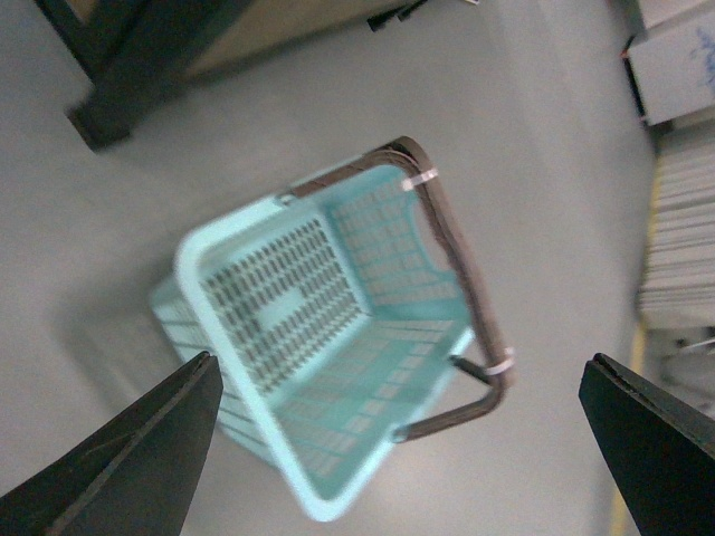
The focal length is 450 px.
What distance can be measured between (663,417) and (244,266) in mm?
580

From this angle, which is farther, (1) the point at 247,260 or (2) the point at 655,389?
(1) the point at 247,260

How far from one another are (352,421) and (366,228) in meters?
0.292

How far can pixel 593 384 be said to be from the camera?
95mm

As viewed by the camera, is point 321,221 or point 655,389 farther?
point 321,221

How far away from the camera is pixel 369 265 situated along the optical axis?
0.715 m

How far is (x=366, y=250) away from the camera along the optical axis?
706 millimetres

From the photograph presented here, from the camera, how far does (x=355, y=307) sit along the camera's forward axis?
0.731 m

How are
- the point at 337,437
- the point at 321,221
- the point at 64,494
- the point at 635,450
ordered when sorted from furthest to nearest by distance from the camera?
1. the point at 321,221
2. the point at 337,437
3. the point at 635,450
4. the point at 64,494

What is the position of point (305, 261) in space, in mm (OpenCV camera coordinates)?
(-78, -19, 679)

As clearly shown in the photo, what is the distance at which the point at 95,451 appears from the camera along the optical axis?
2.66 inches

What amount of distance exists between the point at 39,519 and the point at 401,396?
1.693 ft

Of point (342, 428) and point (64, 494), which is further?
point (342, 428)

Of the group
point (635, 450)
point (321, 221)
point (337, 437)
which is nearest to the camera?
point (635, 450)

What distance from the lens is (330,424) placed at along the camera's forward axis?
0.545 metres

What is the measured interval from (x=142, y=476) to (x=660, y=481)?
0.289ft

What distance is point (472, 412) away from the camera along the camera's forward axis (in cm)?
52.2

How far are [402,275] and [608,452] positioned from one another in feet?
1.965

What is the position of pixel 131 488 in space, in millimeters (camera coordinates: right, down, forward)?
(-35, 34, 69)

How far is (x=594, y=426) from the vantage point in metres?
0.095

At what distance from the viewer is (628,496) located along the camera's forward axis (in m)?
0.086

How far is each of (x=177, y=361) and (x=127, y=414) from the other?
503mm

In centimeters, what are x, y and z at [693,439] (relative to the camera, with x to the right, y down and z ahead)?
(5.3, 2.6, 7.0)
